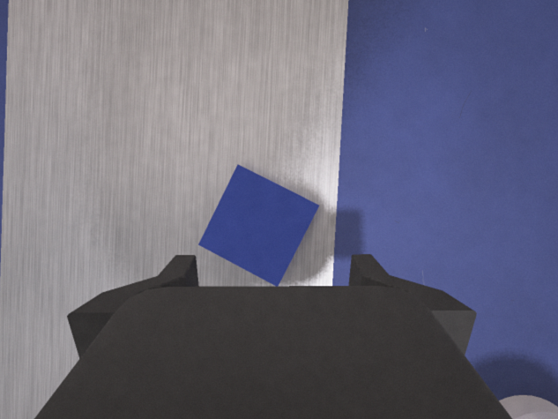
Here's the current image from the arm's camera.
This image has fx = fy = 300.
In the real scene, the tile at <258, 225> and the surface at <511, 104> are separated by 16.9 centimeters, point to point.
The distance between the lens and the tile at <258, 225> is 18.3 centimeters.
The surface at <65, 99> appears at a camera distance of 20.5 centimeters.
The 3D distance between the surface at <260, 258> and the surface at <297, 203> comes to 4.1 centimeters.
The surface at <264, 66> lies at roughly 19.2 centimeters from the camera.
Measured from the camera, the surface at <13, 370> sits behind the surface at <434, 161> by 2.8 centimeters.
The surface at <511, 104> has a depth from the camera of 17.8 centimeters.
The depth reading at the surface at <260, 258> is 18.3 centimeters.
